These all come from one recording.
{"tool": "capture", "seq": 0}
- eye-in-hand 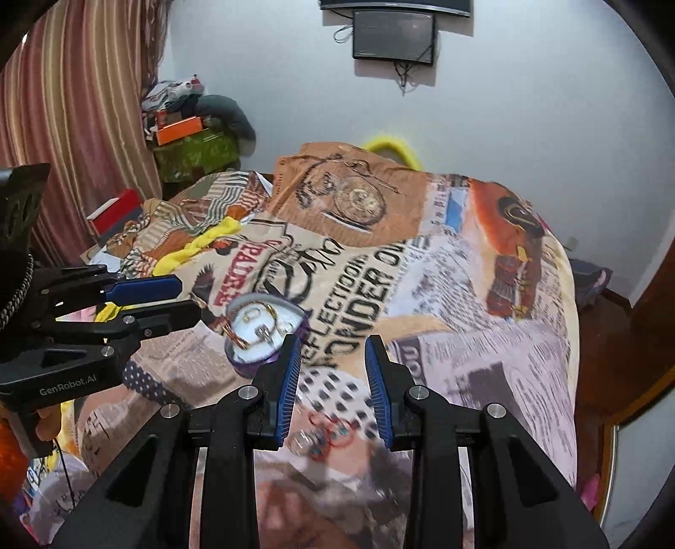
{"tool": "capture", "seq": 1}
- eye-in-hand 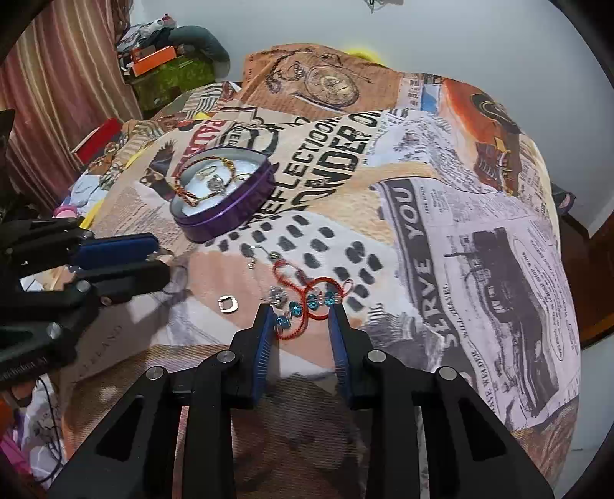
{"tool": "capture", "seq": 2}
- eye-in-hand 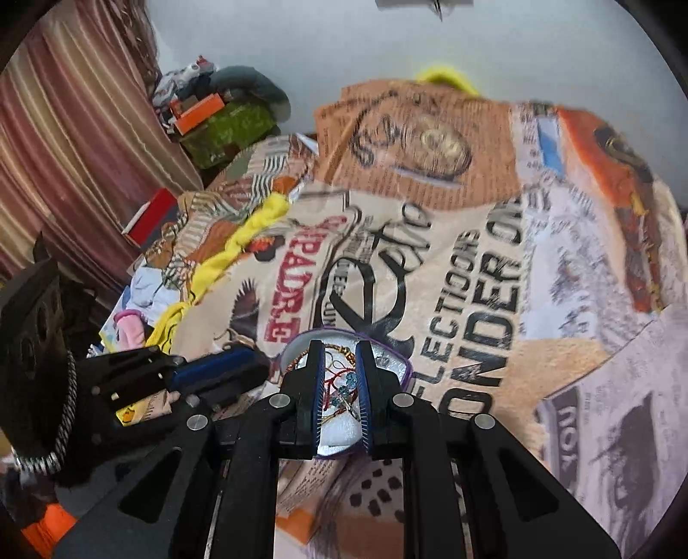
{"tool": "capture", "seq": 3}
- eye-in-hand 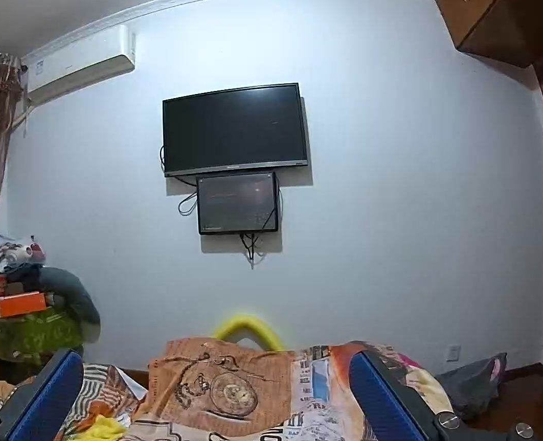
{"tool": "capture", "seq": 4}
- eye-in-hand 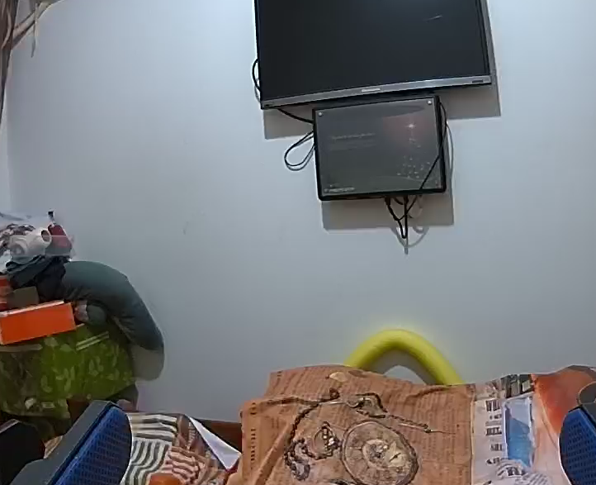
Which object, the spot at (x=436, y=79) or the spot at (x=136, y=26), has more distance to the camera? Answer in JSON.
{"answer": "spot at (x=136, y=26)"}
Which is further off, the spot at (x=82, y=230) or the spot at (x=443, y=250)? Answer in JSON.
{"answer": "spot at (x=82, y=230)"}
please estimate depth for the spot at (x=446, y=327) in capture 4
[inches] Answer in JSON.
{"answer_in": 61.2}
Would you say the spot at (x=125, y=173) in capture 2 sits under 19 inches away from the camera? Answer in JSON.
{"answer": false}
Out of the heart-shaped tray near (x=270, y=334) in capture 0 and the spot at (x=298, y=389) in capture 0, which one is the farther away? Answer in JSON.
{"answer": "heart-shaped tray near (x=270, y=334) in capture 0"}
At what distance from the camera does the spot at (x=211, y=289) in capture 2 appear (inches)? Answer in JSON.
{"answer_in": 12.2}
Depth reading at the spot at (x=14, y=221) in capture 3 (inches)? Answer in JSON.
{"answer_in": 67.5}
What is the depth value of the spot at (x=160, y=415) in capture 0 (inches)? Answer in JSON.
{"answer_in": 2.4}
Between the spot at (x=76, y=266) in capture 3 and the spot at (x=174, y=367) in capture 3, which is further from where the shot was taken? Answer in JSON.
{"answer": "spot at (x=76, y=266) in capture 3"}
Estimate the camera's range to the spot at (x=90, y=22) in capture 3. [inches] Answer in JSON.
{"answer_in": 63.9}
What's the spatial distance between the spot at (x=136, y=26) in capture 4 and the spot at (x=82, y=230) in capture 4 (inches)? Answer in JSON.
{"answer_in": 33.9}
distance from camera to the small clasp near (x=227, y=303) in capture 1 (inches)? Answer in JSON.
{"answer_in": 4.9}
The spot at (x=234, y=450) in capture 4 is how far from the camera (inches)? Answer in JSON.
{"answer_in": 44.0}
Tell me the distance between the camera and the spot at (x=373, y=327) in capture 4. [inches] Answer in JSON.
{"answer_in": 64.3}
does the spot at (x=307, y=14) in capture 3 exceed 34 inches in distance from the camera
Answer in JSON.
{"answer": true}
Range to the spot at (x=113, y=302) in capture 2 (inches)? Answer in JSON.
{"answer_in": 49.3}
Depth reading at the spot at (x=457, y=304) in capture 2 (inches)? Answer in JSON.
{"answer_in": 8.0}
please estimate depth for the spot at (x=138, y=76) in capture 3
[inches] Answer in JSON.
{"answer_in": 65.9}
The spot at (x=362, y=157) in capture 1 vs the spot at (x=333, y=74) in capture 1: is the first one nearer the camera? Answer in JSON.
{"answer": true}
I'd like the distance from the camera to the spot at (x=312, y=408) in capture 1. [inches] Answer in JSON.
{"answer_in": 3.6}
